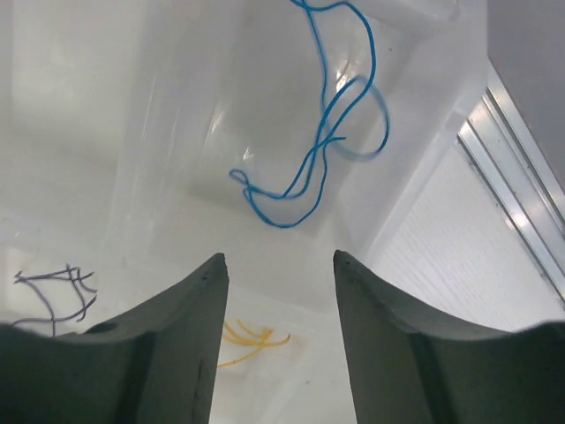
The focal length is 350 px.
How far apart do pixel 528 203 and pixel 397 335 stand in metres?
0.23

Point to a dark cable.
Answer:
[57,292]

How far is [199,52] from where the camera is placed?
0.530ft

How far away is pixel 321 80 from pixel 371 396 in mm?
165

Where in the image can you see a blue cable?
(327, 132)

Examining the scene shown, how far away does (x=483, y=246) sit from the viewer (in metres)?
0.25

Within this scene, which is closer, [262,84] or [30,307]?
[262,84]

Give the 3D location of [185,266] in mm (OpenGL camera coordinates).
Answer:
(-50, -25, -174)

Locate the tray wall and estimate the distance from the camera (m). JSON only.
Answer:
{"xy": [433, 116], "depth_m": 0.147}

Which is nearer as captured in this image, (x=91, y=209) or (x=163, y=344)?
(x=163, y=344)

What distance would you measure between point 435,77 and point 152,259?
15.8 centimetres

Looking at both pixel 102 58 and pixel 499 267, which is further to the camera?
pixel 499 267

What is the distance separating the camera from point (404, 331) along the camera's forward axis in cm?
6.6

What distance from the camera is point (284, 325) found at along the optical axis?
0.19 meters

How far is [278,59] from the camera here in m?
0.19

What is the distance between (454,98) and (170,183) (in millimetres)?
147

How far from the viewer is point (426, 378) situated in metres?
0.06

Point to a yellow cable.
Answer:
[252,339]

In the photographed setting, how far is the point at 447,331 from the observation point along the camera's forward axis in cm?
6.4

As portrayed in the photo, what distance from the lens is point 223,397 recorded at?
0.34 meters

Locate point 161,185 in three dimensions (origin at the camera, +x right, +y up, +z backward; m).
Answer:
(-0.064, 0.017, -0.181)
